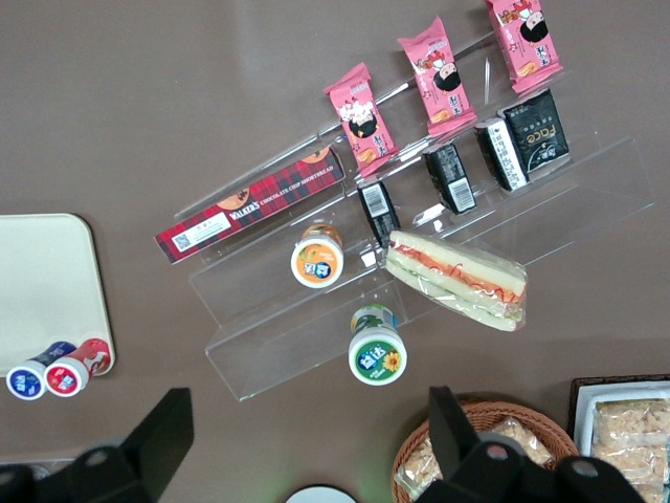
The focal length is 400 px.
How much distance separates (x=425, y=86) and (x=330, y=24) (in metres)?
0.158

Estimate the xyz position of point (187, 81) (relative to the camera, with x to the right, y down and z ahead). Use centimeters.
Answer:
(-20.5, -23.1, 54.1)

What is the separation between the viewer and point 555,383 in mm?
636

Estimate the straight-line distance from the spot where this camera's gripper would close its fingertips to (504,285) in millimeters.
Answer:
242

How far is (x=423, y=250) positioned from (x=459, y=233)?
8.14 inches

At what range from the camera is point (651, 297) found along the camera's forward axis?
594mm

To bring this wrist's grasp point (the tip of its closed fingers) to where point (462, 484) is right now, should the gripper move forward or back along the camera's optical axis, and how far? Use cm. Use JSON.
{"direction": "back", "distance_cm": 7.5}

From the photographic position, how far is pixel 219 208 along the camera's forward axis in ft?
1.544

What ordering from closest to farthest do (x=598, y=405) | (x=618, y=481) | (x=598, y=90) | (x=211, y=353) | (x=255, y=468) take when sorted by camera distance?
(x=618, y=481), (x=211, y=353), (x=598, y=90), (x=598, y=405), (x=255, y=468)

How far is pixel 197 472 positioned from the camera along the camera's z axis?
706 millimetres

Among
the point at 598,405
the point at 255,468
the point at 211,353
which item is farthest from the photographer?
the point at 255,468

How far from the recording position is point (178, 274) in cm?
61.2

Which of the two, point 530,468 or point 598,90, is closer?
point 530,468

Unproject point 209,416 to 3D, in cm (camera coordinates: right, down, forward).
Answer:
(-21.9, 27.7, 67.6)

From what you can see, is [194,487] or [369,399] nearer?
[369,399]

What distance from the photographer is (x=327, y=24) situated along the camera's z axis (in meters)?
0.518

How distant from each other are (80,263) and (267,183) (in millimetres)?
360

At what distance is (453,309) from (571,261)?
1.037 feet

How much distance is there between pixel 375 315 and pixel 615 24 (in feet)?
1.569

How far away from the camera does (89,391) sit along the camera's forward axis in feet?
2.202

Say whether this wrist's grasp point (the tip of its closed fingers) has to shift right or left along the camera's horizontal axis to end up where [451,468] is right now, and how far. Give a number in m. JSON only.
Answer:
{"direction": "right", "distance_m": 0.040}

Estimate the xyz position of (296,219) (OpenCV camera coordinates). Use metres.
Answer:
(-0.055, -0.042, 0.515)

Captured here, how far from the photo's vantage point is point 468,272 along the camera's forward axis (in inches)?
14.35

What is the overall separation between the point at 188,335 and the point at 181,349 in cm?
2.8

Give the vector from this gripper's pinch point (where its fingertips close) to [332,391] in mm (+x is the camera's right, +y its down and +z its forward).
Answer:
(-2, 173, 500)

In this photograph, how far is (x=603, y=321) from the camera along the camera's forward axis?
606 millimetres

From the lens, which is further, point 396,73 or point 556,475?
point 396,73
